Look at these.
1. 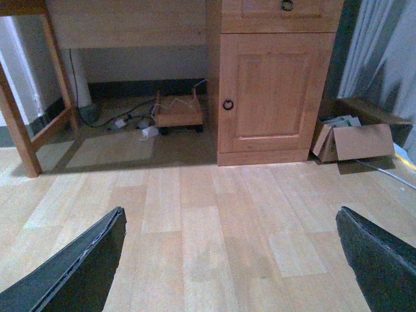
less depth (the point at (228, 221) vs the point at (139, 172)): The point at (228, 221).
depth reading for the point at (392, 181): 39.5 inches.
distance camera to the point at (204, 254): 29.3 inches.
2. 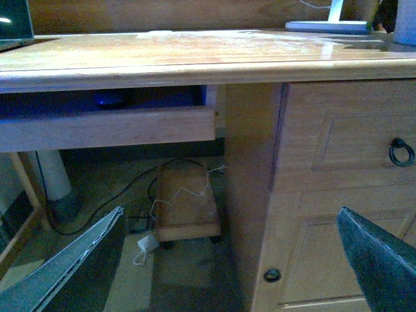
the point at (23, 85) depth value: 12.0 inches.
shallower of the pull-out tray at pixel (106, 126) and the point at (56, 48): The pull-out tray at pixel (106, 126).
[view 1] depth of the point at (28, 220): 34.3 inches.
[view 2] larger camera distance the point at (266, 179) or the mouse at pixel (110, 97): The point at (266, 179).
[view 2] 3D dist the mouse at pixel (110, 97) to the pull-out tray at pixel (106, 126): 1.5 inches.
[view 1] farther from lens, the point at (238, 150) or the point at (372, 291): The point at (238, 150).
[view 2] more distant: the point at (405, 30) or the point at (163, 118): The point at (405, 30).
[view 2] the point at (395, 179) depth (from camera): 17.8 inches.
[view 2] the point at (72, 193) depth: 45.8 inches.
